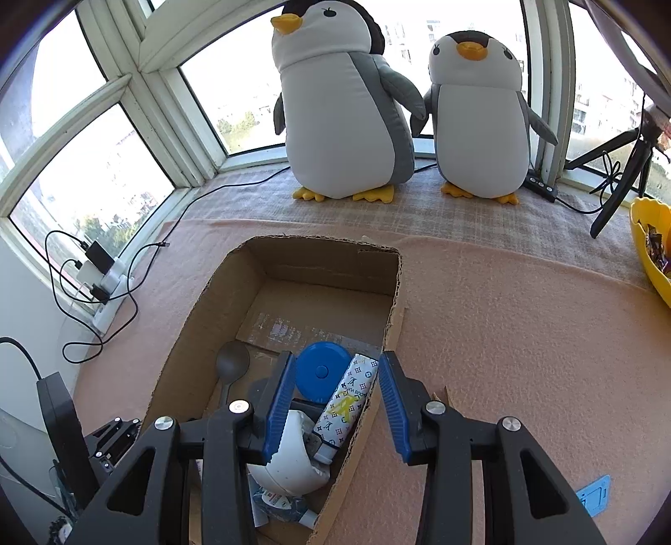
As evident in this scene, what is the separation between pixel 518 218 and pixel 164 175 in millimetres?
726

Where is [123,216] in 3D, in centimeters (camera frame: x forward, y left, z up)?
(42.5, 48.8, 17.2)

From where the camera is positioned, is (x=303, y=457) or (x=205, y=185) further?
(x=205, y=185)

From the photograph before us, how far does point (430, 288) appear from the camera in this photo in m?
0.231

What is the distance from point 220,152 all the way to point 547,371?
714 mm

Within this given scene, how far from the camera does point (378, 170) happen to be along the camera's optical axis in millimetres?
293

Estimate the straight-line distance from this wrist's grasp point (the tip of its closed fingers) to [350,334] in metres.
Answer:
0.091

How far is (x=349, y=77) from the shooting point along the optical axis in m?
0.208

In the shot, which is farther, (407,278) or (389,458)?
(407,278)

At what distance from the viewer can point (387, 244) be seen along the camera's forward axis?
0.893ft

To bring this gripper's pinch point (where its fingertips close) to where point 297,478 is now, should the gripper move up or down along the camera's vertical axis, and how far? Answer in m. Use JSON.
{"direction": "down", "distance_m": 0.071}

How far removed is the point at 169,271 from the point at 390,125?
15.76 inches

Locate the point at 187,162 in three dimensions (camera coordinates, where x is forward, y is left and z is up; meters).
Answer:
(0.488, 0.357, 0.309)

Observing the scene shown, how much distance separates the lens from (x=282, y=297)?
26.3cm

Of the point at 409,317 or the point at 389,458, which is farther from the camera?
the point at 409,317

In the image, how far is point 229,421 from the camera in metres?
0.068

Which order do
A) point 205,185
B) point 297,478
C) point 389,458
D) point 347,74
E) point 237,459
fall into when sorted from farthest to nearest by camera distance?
point 205,185
point 347,74
point 389,458
point 297,478
point 237,459

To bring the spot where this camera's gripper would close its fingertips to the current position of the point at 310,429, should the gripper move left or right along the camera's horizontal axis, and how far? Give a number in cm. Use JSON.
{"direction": "left", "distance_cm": 1.9}

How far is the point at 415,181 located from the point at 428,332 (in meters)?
0.227

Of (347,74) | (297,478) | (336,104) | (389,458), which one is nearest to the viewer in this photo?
(297,478)

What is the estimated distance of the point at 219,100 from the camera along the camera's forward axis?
40.4cm

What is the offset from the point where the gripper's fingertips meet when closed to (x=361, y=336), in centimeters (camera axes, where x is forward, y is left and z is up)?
(8.6, -1.9, -0.1)

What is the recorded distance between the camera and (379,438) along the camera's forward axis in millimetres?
171

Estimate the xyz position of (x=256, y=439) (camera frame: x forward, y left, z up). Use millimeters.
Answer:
(67, 24, -45)

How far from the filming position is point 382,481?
15.1cm

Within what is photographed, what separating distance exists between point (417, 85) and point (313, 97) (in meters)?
0.131

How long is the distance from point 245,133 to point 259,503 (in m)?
0.628
